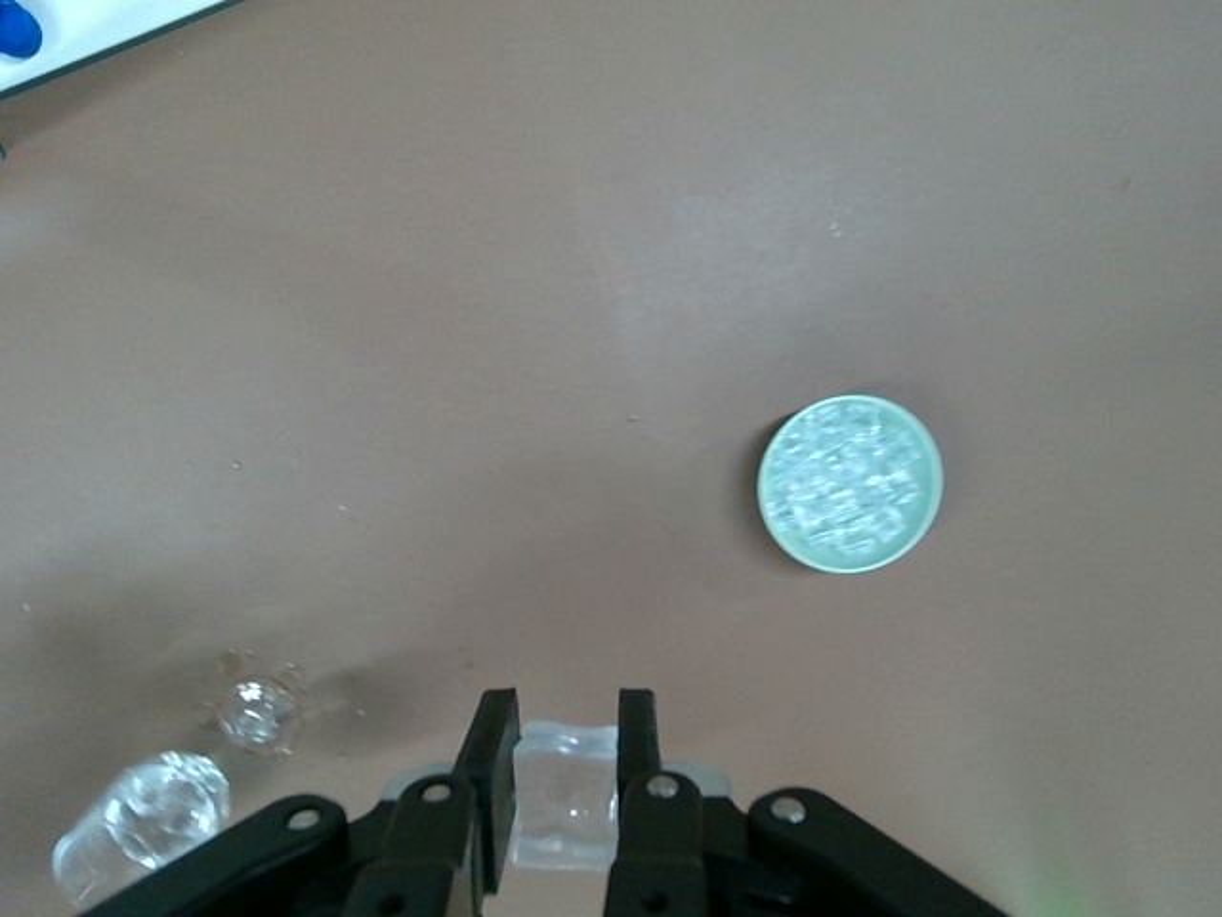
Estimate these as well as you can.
<question>Does the pale green bowl at (816, 549) surpass 7cm in width? Reply YES or NO.</question>
<answer>YES</answer>
<question>Give me the range from the camera to the pale green bowl at (816, 549).</question>
<answer>57cm</answer>
